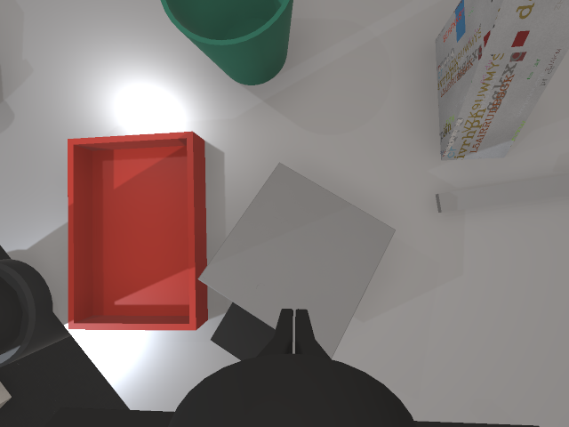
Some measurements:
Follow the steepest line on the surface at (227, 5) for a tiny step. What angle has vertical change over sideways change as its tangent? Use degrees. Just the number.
81

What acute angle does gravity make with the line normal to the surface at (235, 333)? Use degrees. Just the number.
0

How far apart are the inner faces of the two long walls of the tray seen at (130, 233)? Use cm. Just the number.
9.5

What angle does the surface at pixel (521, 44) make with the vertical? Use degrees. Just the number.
37

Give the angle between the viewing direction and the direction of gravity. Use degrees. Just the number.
6

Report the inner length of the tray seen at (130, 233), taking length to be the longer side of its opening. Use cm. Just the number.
14.2

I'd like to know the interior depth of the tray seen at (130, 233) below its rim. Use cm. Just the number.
2.1

